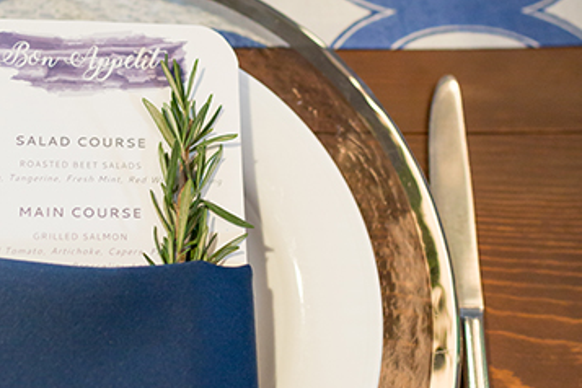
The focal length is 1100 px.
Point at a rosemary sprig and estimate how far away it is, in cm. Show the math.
Location: (188, 175)
Edges: (176, 62), (194, 260)
Apparent size = √((194 − 176)² + (260 − 62)²) = 199 px
Actual size ≈ 7.4 cm
Distance = focal length × actual size ÷ apparent size = 1100 × 7.4 ÷ 199 = 40.9 cm
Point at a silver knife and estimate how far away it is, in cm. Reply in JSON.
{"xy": [473, 344], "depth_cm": 44.2}
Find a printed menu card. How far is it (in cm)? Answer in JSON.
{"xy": [59, 136], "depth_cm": 42.4}
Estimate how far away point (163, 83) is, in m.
0.437
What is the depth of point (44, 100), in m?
0.429
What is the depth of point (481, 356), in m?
0.440
